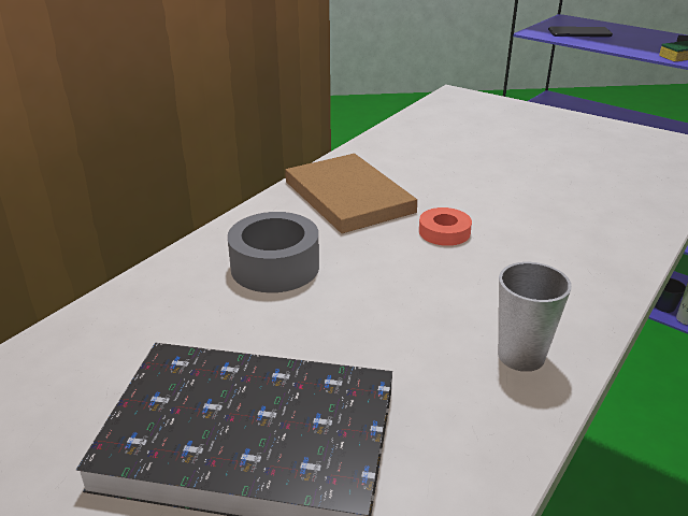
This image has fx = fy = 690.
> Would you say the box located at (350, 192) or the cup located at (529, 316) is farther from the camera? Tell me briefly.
The box, by depth.
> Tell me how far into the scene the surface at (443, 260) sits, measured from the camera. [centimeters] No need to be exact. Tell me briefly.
87 centimetres, roughly.
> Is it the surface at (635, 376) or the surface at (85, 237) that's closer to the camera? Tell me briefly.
The surface at (85, 237), by the look of it.
